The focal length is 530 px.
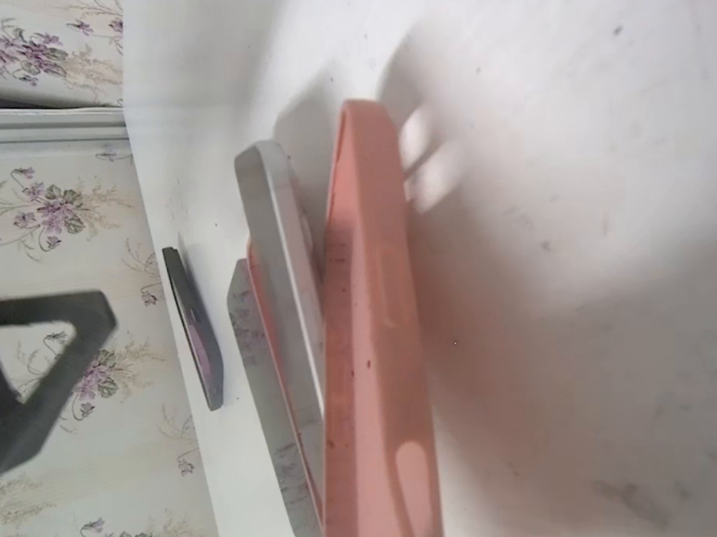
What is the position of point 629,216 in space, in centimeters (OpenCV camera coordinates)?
(4.9, -0.9, 8.9)

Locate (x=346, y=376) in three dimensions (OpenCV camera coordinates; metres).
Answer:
(-0.002, 0.032, 0.164)

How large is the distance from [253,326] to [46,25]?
55.1cm

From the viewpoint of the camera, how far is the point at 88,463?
2.389 feet

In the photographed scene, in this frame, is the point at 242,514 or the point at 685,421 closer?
the point at 685,421

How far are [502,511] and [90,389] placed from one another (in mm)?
732

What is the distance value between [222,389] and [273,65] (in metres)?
0.31

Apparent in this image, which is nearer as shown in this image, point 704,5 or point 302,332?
point 704,5

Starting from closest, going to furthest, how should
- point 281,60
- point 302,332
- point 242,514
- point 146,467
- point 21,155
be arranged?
point 302,332
point 281,60
point 242,514
point 146,467
point 21,155

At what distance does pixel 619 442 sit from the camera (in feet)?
0.32

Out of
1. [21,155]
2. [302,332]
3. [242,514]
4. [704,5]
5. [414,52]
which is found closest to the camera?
[704,5]

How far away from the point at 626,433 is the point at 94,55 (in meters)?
0.79

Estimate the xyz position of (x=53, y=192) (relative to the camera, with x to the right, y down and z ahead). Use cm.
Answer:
(-41.3, -9.5, 80.4)

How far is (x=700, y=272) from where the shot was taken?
0.258 feet

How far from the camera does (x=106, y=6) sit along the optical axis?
65.0cm

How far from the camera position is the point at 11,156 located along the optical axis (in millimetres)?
797

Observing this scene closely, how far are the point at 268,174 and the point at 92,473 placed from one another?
0.67m

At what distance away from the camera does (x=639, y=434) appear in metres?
0.09

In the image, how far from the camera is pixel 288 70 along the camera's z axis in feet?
0.71

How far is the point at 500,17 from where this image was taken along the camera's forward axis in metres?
0.11

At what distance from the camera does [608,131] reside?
0.09m

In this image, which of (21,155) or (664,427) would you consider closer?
(664,427)

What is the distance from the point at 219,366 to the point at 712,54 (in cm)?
43.8
